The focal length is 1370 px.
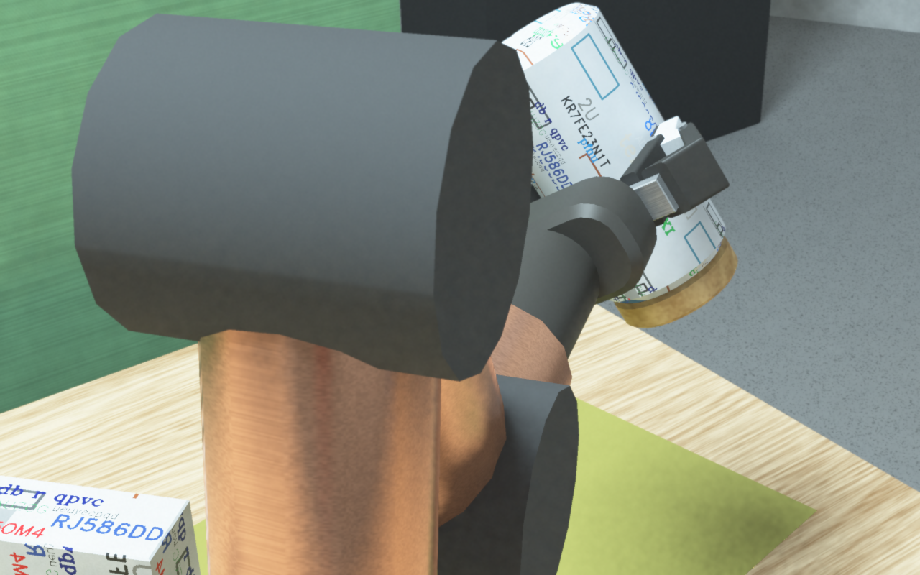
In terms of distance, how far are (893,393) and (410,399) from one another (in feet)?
6.443

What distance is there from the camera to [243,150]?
11.26 inches

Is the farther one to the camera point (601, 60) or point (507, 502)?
point (601, 60)

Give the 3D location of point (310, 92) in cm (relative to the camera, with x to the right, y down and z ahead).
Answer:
(-3.1, -4.1, 28.7)

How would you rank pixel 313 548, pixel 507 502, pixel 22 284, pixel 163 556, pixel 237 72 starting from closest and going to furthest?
1. pixel 237 72
2. pixel 313 548
3. pixel 507 502
4. pixel 163 556
5. pixel 22 284

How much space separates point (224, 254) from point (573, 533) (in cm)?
54.5

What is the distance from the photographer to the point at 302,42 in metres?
0.300

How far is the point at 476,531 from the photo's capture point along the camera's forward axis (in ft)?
1.388

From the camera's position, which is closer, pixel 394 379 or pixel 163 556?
pixel 394 379

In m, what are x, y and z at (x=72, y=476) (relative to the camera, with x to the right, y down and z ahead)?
(-0.244, 0.119, 0.863)

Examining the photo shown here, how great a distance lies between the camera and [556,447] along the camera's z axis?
451mm

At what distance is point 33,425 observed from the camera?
0.914 metres

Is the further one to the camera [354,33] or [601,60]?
[601,60]

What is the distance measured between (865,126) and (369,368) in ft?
9.758

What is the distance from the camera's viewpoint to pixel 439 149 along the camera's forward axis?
27.5cm

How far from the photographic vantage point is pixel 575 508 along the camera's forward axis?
821 mm

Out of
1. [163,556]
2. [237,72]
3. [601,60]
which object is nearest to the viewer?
[237,72]

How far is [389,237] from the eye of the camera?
0.277 metres

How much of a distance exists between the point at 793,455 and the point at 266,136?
0.645 m

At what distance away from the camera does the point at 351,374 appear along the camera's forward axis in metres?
0.307

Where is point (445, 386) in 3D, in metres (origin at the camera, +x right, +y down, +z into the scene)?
(-0.004, 0.026, 0.362)

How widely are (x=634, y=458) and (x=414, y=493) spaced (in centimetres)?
55.1

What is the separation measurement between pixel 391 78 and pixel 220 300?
61 millimetres
